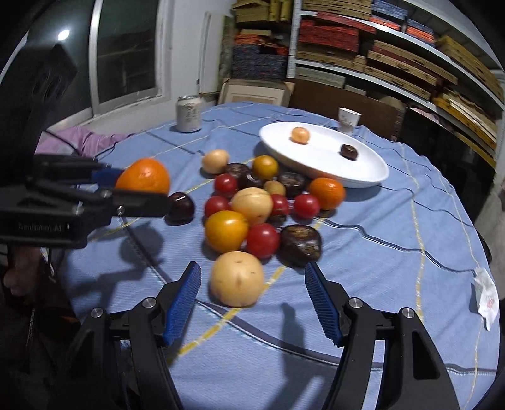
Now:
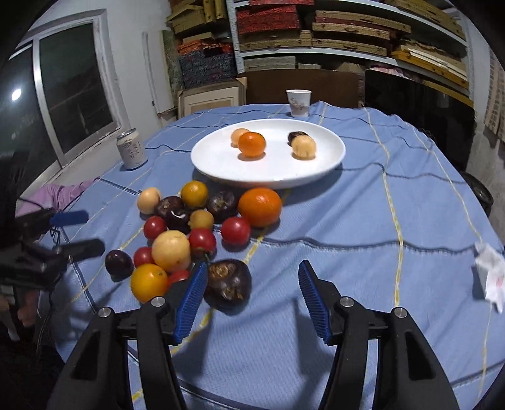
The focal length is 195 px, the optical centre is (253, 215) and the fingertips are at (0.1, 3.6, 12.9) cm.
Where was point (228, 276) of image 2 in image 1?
[307, 237]
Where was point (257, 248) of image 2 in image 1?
[321, 225]
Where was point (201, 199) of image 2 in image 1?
[273, 172]
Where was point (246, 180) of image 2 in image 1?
[316, 168]
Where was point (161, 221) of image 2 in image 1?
[234, 180]
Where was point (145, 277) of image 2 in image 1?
[230, 220]
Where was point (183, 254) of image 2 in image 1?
[266, 211]
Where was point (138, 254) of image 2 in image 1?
[211, 202]
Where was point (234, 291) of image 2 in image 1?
[313, 250]
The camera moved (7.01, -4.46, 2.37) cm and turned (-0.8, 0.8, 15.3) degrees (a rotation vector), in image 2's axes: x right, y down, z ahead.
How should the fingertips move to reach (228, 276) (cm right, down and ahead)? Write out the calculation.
Match in image 1: (307, 237)
Lens distortion: small
Corrected for the turn = (307, 237) rotated by (0.8, -0.8, -15.3) degrees = (308, 220)
Parallax in x = 308 - 228 = 80 px
Pixels from centre = 308 - 253 = 55 px
Depth = (focal length * move right - pixels from centre * move ahead) / parallax = (195 * 7.01 - 55 * 2.37) / 80 = (1366.95 - 130.35) / 80 = 1236.6 / 80 = 15.5 cm
Right of the camera ~ -2.1 cm
Down from the camera ~ 5.1 cm
From the fingertips = (right, down, depth) - fingertips = (-2.1, 5.1, 15.5) - (0.1, 3.6, 12.9) = (-2.2, 1.5, 2.6) cm
If I closed now, would that point be between the fingertips? no
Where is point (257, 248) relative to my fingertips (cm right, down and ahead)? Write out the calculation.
Match in image 1: (321, 225)
Lens distortion: small
Corrected for the turn = (321, 225) rotated by (0.8, -0.8, -15.3) degrees = (318, 204)
Parallax in x = 318 - 257 = 61 px
Pixels from centre = 318 - 253 = 65 px
Depth = (focal length * move right - pixels from centre * move ahead) / parallax = (195 * 7.01 - 65 * 2.37) / 61 = (1366.95 - 154.05) / 61 = 1212.9 / 61 = 19.9 cm
Right of the camera = (x - centre x) * depth / focal length = (257 - 253) * 19.9 / 195 = 0.4 cm
Down from the camera = (y - centre y) * depth / focal length = (248 - 215) * 19.9 / 195 = 3.4 cm
From the fingertips = (right, down, depth) - fingertips = (0.4, 3.4, 19.9) - (0.1, 3.6, 12.9) = (0.3, -0.2, 7.0) cm
If I closed now, would that point be between the fingertips? no
